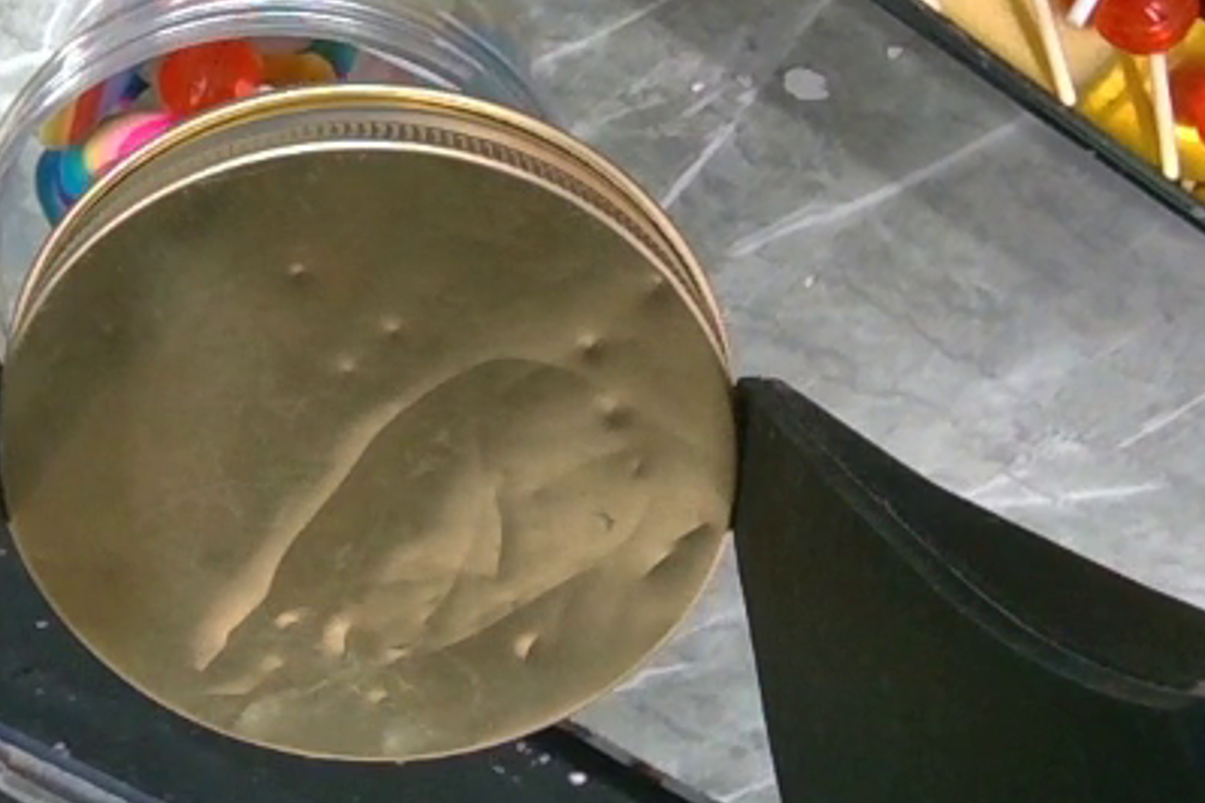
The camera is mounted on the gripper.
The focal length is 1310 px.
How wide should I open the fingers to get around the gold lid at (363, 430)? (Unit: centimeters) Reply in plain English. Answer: roughly 7.8 cm
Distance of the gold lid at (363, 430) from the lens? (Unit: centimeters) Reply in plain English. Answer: Approximately 14.0 cm.
